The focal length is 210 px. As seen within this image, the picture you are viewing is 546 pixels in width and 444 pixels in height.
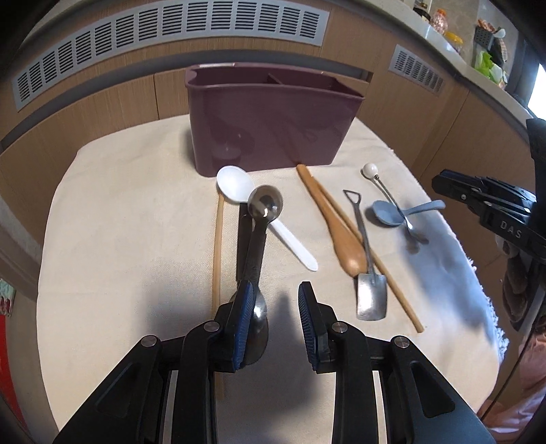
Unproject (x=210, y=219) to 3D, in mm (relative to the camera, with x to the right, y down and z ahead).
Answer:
(-59, -11, 187)

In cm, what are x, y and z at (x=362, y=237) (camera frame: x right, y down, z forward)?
(8.9, 0.6, 19.9)

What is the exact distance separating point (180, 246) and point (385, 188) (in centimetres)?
25.7

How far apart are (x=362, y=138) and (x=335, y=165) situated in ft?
0.364

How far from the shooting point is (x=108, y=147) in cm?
23.5

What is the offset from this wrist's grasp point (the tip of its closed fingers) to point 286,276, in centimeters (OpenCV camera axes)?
(1.0, 0.2, 3.6)

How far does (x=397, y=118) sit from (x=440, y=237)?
1.449 ft

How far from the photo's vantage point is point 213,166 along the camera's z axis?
0.208 m

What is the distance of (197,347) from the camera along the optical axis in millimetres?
63

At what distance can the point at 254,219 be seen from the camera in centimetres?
18.7

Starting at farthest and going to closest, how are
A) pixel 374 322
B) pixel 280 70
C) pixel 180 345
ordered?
1. pixel 280 70
2. pixel 374 322
3. pixel 180 345

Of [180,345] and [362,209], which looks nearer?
[180,345]

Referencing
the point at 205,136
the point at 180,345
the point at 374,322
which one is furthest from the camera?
the point at 205,136

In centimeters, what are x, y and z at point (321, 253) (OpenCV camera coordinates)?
(4.2, 2.0, 18.4)

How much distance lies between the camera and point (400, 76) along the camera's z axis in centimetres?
34.9

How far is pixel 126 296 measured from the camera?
0.133 metres

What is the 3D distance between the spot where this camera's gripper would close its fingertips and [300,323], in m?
0.043

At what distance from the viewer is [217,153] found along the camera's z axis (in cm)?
19.5

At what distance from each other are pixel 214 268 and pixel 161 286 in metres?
0.046

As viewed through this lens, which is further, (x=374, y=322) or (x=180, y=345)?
(x=374, y=322)

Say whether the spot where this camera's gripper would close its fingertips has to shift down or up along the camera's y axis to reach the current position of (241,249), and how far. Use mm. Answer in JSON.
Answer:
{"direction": "up", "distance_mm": 20}

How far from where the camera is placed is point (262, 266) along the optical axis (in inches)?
6.64

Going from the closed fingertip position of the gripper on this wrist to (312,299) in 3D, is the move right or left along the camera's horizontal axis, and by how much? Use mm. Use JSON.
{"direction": "right", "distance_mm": 20}

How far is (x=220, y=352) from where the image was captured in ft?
0.214

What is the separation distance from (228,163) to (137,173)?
116 mm

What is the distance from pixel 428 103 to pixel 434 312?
65.1 centimetres

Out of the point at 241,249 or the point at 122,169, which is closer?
the point at 241,249
